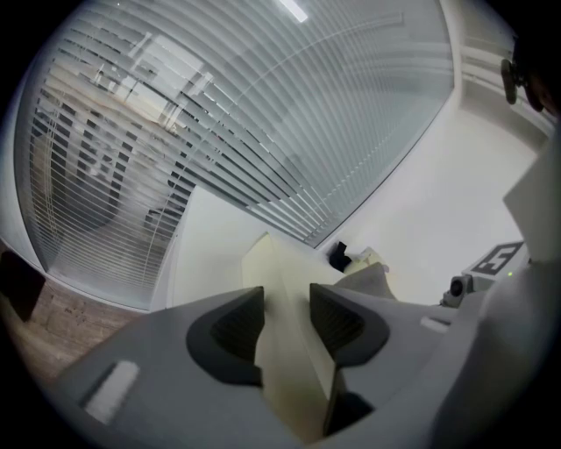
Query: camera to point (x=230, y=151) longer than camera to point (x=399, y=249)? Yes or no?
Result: no
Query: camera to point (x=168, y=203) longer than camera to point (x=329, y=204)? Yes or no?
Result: no
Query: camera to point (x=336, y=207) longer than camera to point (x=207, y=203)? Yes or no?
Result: yes
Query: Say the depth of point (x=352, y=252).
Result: 66.4 cm
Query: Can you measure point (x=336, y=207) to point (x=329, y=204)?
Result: 4.8 cm
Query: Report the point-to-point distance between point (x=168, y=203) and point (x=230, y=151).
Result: 18.1 cm
